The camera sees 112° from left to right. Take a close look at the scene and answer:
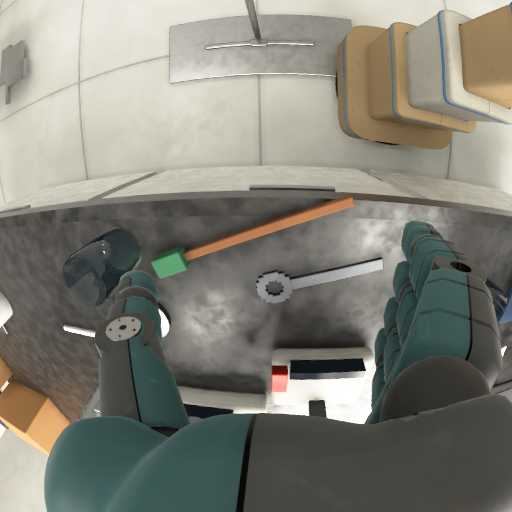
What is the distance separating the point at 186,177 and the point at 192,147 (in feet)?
1.338

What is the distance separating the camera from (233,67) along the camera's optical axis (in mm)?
968

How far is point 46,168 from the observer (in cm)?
123.8

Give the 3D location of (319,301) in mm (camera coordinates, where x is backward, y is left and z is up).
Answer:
(-474, -118, -85)

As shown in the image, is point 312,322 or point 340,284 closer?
point 340,284

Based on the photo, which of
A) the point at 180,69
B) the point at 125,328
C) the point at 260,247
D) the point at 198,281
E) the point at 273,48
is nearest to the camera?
the point at 125,328

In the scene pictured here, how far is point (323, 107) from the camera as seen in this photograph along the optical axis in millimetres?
1034

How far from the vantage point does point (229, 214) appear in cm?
41.4

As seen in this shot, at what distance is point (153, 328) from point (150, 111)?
1.316m

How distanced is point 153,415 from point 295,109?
1.232 metres

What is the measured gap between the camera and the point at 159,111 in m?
1.088

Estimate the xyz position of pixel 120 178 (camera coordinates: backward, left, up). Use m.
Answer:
(-1.014, 0.595, 0.340)

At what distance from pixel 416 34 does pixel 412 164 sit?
29.74 inches

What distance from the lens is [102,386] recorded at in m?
0.082

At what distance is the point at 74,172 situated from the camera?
49.04 inches

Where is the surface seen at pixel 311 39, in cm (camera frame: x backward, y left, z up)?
(-87.7, -24.8, 96.9)

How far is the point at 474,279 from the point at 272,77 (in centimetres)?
122.8

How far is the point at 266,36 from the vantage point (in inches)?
34.96

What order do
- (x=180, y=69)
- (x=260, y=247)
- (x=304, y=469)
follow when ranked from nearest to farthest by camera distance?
(x=304, y=469) < (x=260, y=247) < (x=180, y=69)

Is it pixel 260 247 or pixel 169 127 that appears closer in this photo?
pixel 260 247

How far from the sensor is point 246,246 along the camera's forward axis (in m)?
0.436

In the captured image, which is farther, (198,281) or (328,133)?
(328,133)

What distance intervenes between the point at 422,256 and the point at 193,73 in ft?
4.184
